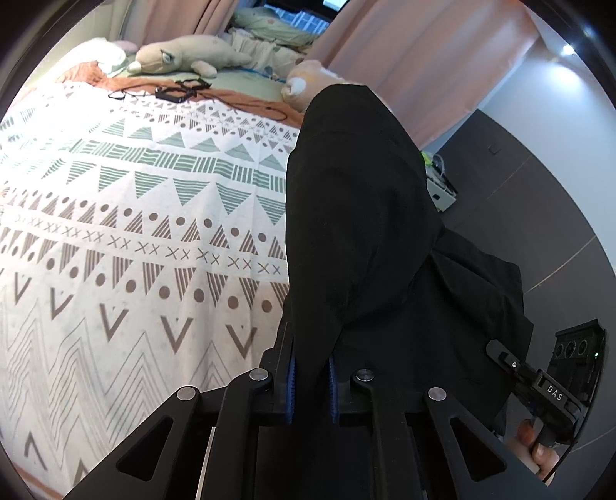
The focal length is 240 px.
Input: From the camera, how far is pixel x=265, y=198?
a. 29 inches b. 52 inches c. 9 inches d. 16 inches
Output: d
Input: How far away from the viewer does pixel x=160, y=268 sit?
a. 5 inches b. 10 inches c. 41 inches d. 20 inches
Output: b
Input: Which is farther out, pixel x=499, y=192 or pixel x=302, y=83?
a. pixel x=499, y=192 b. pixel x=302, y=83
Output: a
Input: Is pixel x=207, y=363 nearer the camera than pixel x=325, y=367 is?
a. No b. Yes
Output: a
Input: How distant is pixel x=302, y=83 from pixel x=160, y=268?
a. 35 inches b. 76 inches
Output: a
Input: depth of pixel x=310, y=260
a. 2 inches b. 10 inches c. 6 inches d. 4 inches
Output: d
